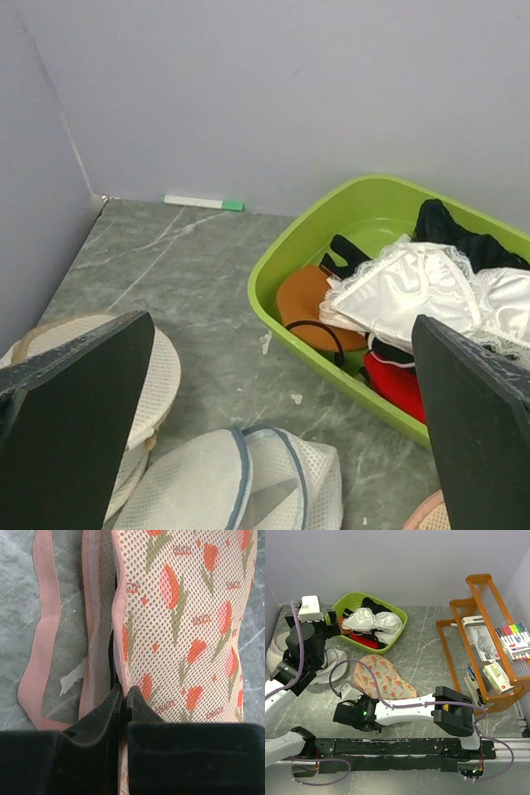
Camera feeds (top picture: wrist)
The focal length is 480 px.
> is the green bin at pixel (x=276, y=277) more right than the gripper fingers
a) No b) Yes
a)
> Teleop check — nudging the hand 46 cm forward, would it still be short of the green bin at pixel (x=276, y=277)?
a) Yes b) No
b)
